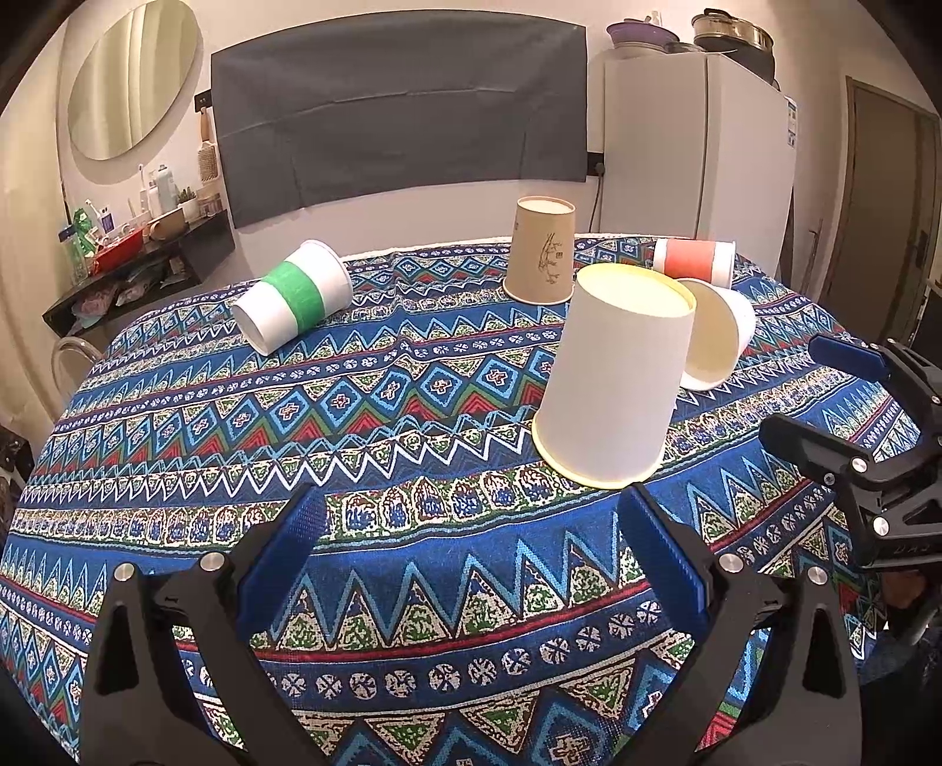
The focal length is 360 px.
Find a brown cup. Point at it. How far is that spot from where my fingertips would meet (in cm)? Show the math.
Where the fingertips would meet: pixel (469, 478), depth ≈ 13.1 cm
Brown cup: pixel (541, 250), depth ≈ 28.9 cm
Ahead = object depth - fingertip depth = 28.9 - 13.1 = 15.8 cm
Right of the fingertips ≈ 6.1 cm
Down from the fingertips ≈ -14.7 cm
Distance = √(ahead² + right² + down²) = √(15.8² + 6.1² + (-14.7)²) = 22.4 cm
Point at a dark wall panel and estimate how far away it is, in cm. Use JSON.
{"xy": [400, 111], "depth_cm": 80.6}
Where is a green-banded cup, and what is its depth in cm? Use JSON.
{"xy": [294, 297], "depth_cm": 25.8}
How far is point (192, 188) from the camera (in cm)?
73.4
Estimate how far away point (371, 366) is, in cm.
25.4
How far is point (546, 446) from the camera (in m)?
0.18
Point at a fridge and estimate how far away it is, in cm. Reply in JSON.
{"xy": [694, 147], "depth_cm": 65.6}
